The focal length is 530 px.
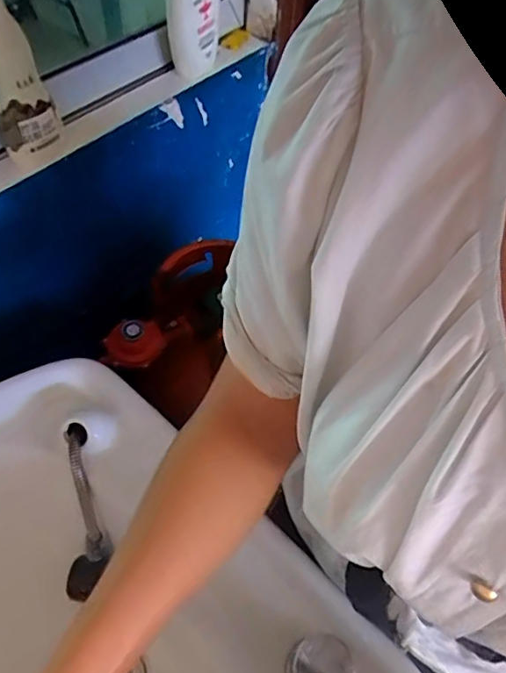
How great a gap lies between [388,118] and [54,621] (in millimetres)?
651

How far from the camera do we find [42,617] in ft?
2.019

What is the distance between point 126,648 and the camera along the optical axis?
33.2 centimetres

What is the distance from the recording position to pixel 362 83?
0.691 ft

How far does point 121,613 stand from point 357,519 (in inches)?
6.59

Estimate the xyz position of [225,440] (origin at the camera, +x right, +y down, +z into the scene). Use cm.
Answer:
(-2.0, 7.2, 37.4)

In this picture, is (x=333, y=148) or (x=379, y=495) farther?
(x=379, y=495)

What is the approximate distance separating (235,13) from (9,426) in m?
0.709

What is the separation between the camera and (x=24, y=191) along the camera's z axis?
63.4 centimetres

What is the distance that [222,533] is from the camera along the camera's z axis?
0.365 meters

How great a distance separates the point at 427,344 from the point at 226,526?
209 millimetres

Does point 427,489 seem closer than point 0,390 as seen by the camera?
Yes

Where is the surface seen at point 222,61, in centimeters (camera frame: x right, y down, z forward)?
(-4.7, -42.3, 79.9)

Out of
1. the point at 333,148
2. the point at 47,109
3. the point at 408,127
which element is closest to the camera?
the point at 408,127

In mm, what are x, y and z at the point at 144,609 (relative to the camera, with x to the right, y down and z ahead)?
(-68, 171, 338)

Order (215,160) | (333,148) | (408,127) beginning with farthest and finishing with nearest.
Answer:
(215,160)
(333,148)
(408,127)

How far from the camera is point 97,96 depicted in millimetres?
718

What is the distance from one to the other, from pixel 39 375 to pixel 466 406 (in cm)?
53.6

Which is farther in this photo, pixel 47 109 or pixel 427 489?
pixel 47 109

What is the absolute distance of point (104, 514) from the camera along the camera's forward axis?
0.621m

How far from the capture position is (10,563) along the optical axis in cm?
60.2

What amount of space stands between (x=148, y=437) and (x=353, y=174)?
48.4cm

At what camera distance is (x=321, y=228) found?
0.794ft
